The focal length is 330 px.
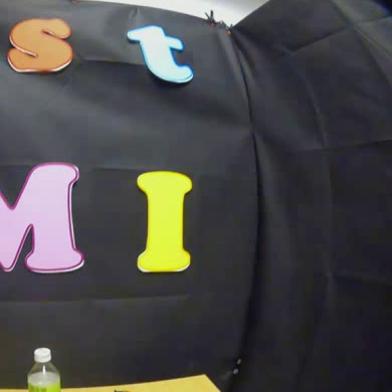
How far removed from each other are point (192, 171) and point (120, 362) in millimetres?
630

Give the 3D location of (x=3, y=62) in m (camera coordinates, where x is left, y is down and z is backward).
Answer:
(0.461, -0.459, -0.745)

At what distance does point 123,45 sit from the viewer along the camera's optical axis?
93.0 cm

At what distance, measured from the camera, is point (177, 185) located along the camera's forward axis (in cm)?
91.1

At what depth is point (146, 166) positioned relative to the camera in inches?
34.46

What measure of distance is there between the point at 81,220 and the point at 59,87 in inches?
16.61

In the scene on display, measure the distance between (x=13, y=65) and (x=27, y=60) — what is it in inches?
1.75

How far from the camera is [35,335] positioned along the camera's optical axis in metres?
0.656

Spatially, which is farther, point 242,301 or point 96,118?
point 242,301

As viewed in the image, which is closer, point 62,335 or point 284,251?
point 62,335

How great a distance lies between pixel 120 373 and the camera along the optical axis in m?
0.752

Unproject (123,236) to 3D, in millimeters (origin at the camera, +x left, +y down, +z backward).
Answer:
(184, 118, -809)

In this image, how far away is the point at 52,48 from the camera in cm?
82.6

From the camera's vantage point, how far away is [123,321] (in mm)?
778

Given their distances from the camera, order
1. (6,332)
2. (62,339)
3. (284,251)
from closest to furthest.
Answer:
(6,332)
(62,339)
(284,251)

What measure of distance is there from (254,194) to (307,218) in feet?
0.647

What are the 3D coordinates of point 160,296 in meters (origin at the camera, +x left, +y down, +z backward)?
(0.086, 0.303, -0.839)

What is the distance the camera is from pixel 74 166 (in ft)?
2.552

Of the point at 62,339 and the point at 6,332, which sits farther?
the point at 62,339

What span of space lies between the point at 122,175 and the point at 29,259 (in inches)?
13.38

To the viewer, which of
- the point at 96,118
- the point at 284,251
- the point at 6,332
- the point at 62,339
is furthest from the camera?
the point at 284,251

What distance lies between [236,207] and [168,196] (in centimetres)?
23.2

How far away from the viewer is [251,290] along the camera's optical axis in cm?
100.5
